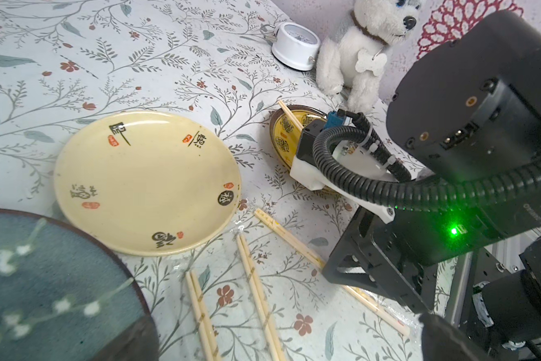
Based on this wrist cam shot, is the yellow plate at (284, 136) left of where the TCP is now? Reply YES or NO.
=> YES.
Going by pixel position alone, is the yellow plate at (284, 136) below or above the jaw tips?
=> Above.
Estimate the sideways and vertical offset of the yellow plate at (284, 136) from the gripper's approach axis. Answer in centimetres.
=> left: 1.7 and down: 3.9
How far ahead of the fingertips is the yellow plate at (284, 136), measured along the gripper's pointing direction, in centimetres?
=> 29.5
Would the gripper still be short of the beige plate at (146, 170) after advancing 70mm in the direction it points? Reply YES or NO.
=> YES.
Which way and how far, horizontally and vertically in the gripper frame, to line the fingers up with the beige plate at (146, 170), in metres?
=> left: 0.140 and down: 0.025
